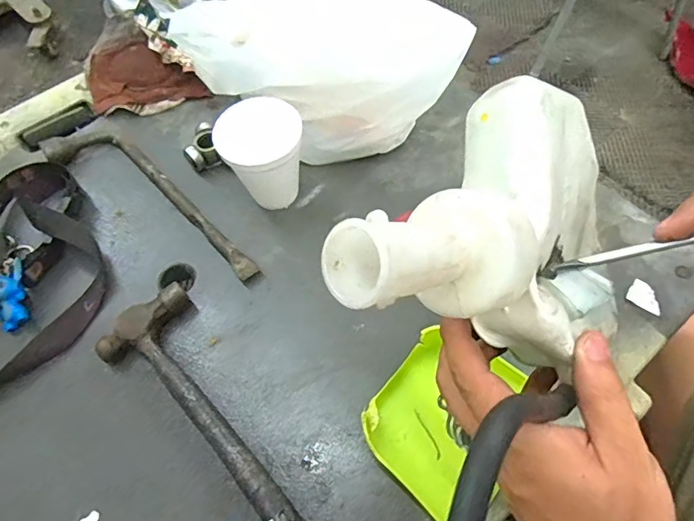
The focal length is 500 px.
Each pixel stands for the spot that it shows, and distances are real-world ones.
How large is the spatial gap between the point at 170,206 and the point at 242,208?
0.08 meters

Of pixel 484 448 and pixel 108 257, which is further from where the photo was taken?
pixel 108 257

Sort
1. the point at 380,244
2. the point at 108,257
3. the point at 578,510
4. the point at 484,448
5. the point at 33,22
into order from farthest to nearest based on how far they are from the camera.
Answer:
the point at 33,22 > the point at 108,257 > the point at 578,510 > the point at 484,448 > the point at 380,244

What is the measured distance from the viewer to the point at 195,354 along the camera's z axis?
0.44m

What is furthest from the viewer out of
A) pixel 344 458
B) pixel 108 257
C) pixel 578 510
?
pixel 108 257

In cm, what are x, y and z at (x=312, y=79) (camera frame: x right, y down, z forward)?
(-3.3, -17.0, 46.6)

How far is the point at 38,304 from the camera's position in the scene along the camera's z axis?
0.48 meters

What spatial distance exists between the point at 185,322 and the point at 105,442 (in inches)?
4.64

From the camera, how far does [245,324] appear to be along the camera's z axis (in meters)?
0.46

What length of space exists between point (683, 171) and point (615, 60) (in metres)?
0.43

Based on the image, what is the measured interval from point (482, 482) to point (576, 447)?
7.2cm

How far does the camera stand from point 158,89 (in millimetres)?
603

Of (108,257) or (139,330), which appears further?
(108,257)

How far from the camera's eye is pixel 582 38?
5.079ft

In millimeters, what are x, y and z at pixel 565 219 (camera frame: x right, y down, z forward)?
(127, -24, 289)

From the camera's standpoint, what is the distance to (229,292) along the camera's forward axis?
0.48m

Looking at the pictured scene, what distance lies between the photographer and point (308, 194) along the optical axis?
528mm

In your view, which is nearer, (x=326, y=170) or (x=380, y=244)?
(x=380, y=244)

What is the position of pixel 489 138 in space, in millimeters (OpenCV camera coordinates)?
(73, -62, 254)

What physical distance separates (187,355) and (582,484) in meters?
0.33

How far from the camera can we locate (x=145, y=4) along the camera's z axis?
1.965 ft

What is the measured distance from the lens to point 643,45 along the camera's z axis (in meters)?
1.55

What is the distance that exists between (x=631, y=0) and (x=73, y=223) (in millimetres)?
2008
